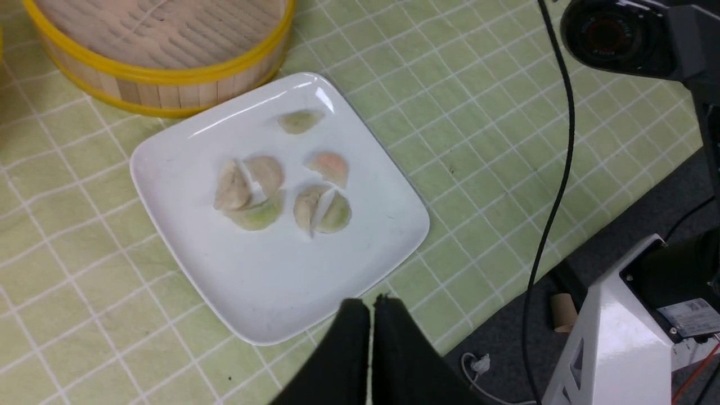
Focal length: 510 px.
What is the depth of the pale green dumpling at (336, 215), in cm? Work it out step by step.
Actual size: about 4.1 cm
Endpoints: (327, 233), (346, 199)
Size in pixels = sqrt((346 - 327)^2 + (233 - 199)^2) = 39 px
Distance = focal length * actual size / size in pixels = 510 * 4.1 / 39 = 53.6 cm
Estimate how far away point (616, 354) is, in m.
0.547
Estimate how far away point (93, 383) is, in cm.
41.6
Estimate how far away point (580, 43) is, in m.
0.361
